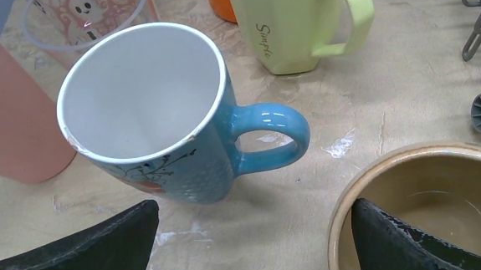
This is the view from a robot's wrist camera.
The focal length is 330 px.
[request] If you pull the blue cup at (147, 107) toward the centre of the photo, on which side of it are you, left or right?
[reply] Right
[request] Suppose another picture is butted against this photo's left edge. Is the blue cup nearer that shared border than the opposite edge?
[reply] Yes
